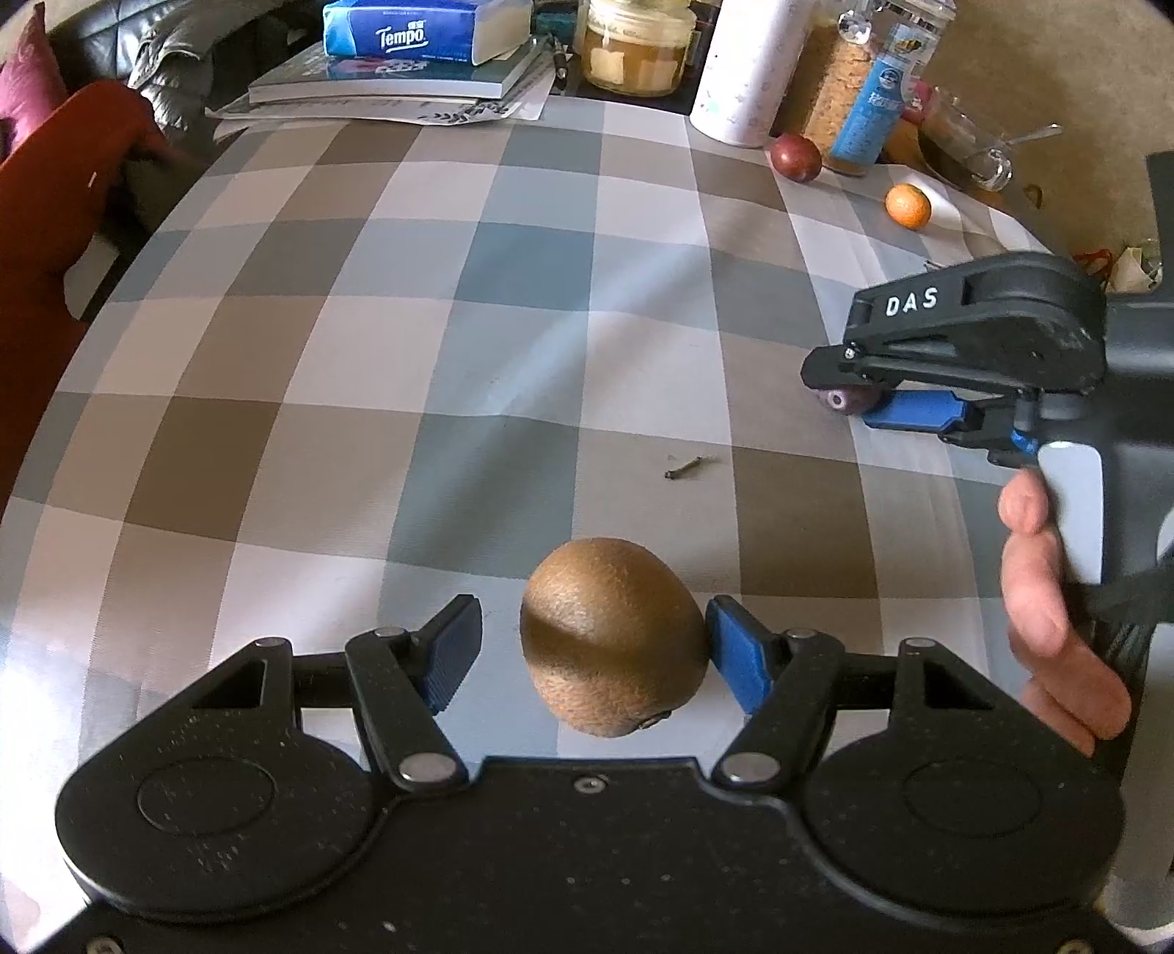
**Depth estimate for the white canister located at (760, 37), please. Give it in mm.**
275 mm.

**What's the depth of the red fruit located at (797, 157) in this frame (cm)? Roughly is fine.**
32 cm.

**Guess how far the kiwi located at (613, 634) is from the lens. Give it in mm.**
120 mm.

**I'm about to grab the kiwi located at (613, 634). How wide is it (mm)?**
44 mm.

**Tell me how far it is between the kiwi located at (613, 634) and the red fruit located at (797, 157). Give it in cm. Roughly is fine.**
36 cm.

